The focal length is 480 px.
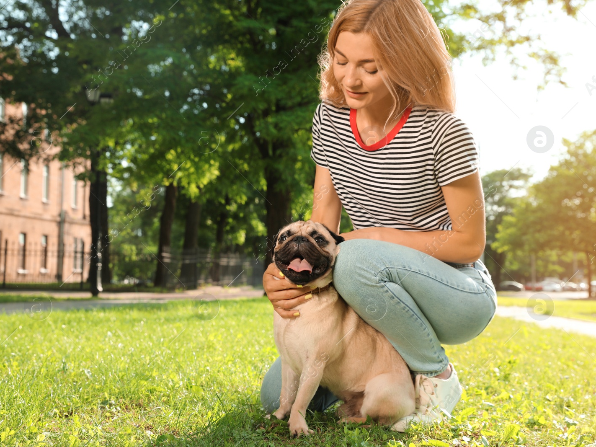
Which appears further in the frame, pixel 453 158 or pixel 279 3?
pixel 279 3

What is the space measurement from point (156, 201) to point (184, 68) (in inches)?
751

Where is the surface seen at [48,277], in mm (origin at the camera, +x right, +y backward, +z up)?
(-14588, -27709, -3132)

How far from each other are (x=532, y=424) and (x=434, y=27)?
249 centimetres

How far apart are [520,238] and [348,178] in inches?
1498

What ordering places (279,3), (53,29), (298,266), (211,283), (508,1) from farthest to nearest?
1. (211,283)
2. (53,29)
3. (279,3)
4. (508,1)
5. (298,266)

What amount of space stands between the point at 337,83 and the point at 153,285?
18.8m

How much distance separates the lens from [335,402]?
3032mm

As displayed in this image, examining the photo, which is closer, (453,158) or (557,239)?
(453,158)

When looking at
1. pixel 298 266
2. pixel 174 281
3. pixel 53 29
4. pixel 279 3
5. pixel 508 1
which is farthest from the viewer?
pixel 174 281

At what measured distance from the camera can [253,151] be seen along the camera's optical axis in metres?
14.8

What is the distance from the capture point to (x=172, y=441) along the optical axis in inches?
93.2

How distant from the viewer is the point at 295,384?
2.68 metres

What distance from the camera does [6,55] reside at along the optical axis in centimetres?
1552

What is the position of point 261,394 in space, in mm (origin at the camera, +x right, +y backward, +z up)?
(-229, -2965, -1057)

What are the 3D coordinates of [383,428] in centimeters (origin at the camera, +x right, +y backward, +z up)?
(46, -259, -111)

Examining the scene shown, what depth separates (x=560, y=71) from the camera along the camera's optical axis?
37.6 feet

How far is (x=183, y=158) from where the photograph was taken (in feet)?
46.8

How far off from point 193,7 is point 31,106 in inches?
253

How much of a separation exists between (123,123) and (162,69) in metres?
1.84

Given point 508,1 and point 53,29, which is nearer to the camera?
point 508,1

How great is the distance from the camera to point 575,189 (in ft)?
98.1

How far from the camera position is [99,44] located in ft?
44.9
